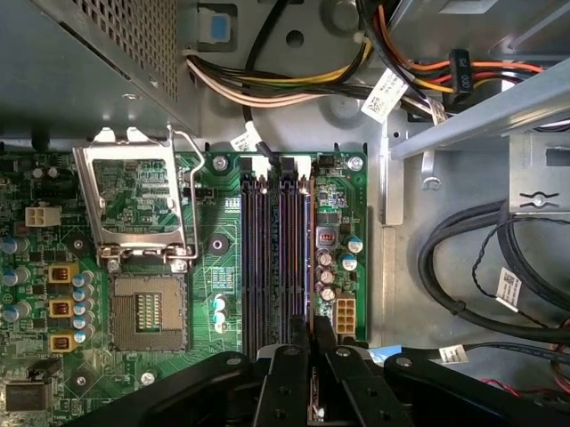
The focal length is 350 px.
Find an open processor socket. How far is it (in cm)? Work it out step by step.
Position in the image: (147, 311)
Opposite edges: (148, 276), (148, 350)
Size in pixels = 350 − 276 = 74 px
True size ≈ 4.0 cm
Distance from the camera = focal length × true size / size in pixels = 350 × 4.0 / 74 = 18.9 cm
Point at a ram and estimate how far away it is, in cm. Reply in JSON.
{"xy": [309, 253], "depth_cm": 18.1}
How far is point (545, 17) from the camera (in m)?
0.141
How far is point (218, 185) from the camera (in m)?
0.187
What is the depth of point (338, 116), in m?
0.198
